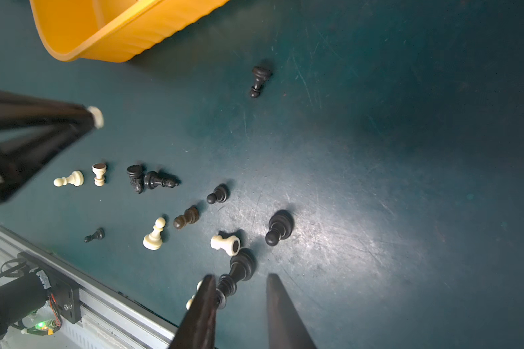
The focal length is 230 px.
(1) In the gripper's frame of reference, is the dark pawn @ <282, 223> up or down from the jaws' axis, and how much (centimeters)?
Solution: down 4.4 cm
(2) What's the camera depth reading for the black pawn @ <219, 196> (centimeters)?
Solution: 22.3 cm
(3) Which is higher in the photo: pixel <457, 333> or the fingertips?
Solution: the fingertips
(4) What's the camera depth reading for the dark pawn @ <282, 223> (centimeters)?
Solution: 19.5 cm
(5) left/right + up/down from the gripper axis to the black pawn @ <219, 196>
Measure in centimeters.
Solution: left 1.5 cm, then down 4.0 cm
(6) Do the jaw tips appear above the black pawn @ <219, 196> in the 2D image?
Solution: no
